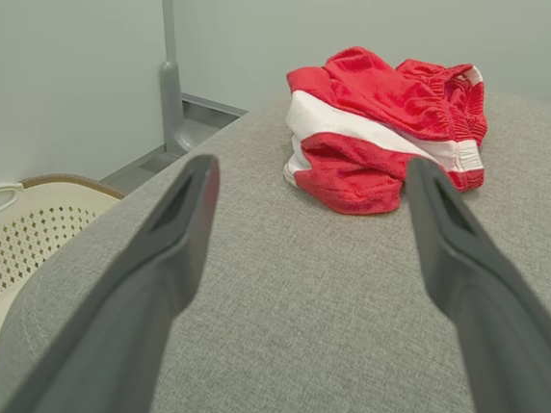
[request] Find the distance between the spot at x=65, y=290 and the camera. Give it in cm.
[reply] 29.1 cm, roughly.
[request] What's the range from the camera to the spot at x=454, y=32, in cm?
[reply] Roughly 78.3 cm from the viewpoint.
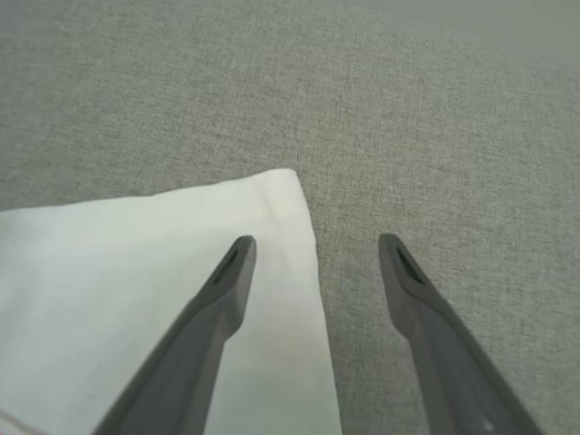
[request] Find the distance between the spot at x=133, y=25 and the camera. Give it in cm.
[reply] 14.1 cm, roughly.
[request] What's the range from the camera to the spot at x=187, y=58, in cm?
[reply] Roughly 13.8 cm from the viewpoint.
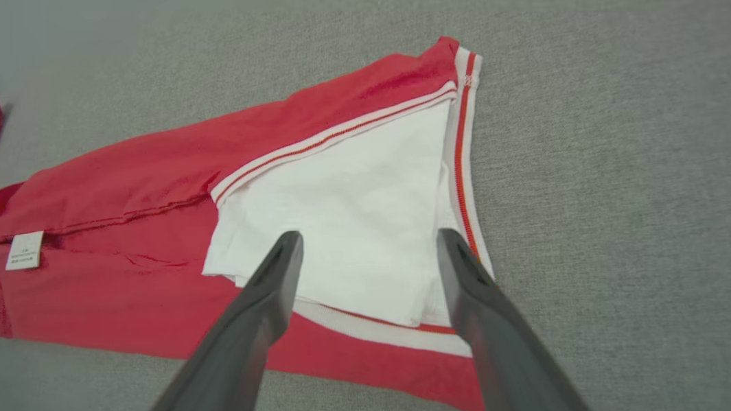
[request] Find the distance between the spot at x=200, y=154 and the camera. Give it in cm.
[reply] 24.0 cm, roughly.
[request] What's the range from the camera to the spot at x=571, y=113, in cm?
[reply] Roughly 17.6 cm from the viewpoint.
